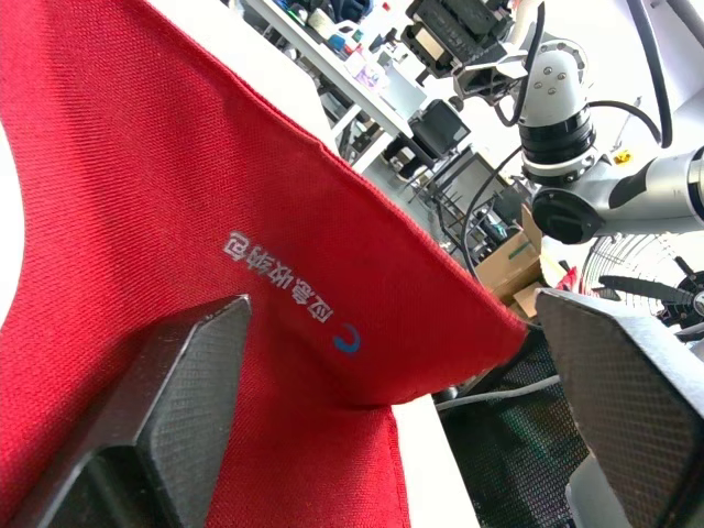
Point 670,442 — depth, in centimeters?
5.9
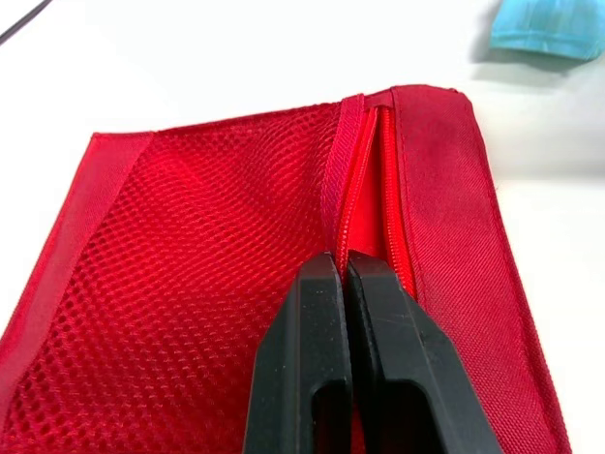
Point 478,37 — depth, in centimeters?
19.0
